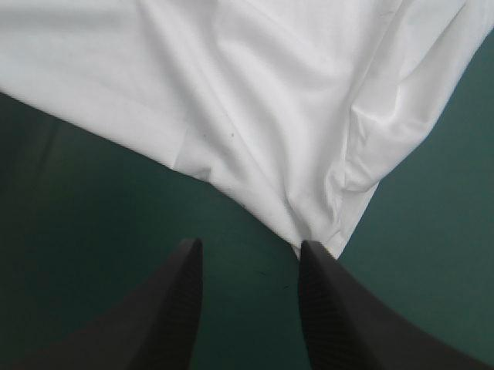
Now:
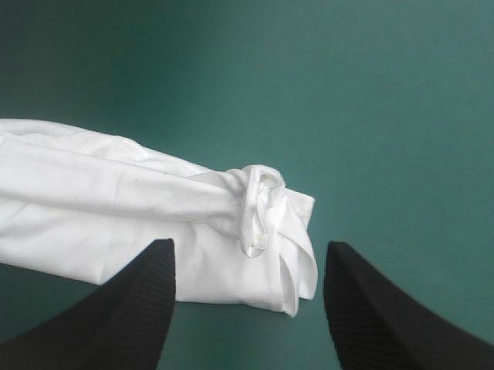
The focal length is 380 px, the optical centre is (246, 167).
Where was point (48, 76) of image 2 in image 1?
out of view
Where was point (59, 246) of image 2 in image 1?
[168, 28]
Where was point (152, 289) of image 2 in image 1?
on the gripper
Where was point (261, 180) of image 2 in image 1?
out of view
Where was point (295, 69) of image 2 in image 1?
out of view
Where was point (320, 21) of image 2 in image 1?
out of view
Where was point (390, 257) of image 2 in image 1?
out of view
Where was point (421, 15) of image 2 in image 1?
out of view
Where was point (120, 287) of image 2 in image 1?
on the gripper
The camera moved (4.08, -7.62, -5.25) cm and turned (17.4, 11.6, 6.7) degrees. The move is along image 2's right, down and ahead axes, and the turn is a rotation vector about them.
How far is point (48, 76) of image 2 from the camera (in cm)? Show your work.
In image 1: out of view, so can't triangulate
Estimated depth ≈ 40.1 cm
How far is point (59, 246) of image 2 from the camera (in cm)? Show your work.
In image 1: (168, 28)
Lens distortion: small
Corrected for the turn = (168, 28) rotated by (-17.4, -11.6, -6.7) degrees = (81, 159)
Disparity in y = 159 - 246 = -87 px
Pixels from centre = 159 - 167 = -8 px
Depth = (focal length · move down - pixels from centre · move ahead) / disparity = (380 · (-7.62) - (-8) · (-5.25)) / (-87) = (-2895.6 - 42) / (-87) = -2937.6 / (-87) = 33.8 cm
